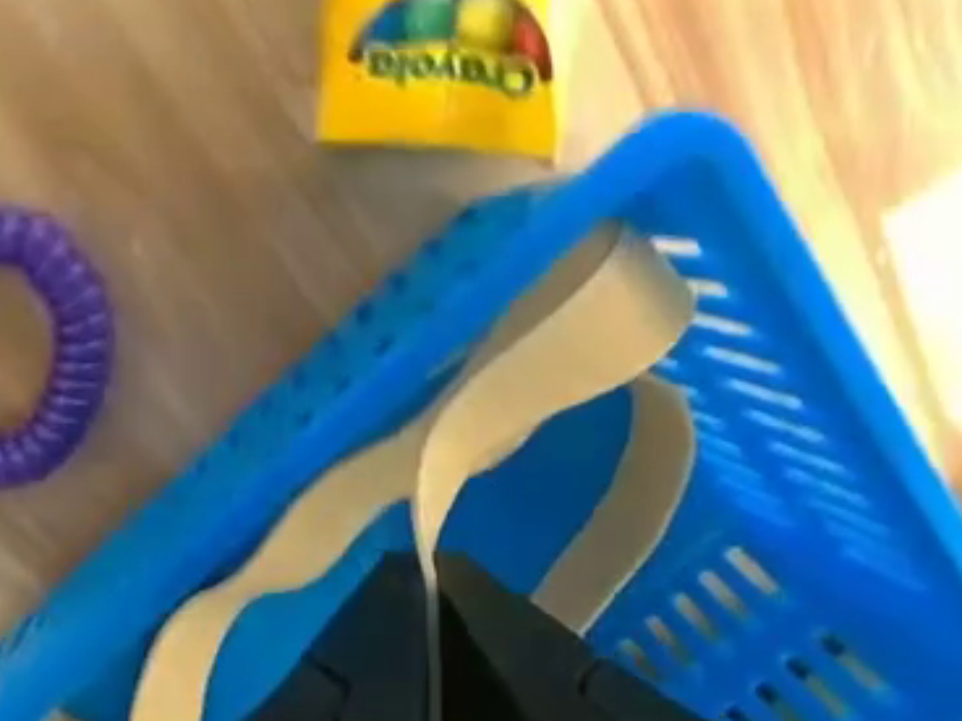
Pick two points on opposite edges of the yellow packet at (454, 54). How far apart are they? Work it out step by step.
Physical span: about 3.4 cm
Endpoints: (323, 45), (566, 63)
Span in pixels = sqrt((566 - 323)^2 + (63 - 45)^2) = 244 px
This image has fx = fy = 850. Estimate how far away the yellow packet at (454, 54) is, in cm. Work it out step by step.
Distance = focal length * physical span / span in pixels = 850 * 3.4 / 244 = 11.8 cm
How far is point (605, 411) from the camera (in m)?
0.156
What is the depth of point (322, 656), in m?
0.075
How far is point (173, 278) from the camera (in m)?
0.135
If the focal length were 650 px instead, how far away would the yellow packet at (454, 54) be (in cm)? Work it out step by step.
Distance = focal length * physical span / span in pixels = 650 * 3.4 / 244 = 9.1 cm
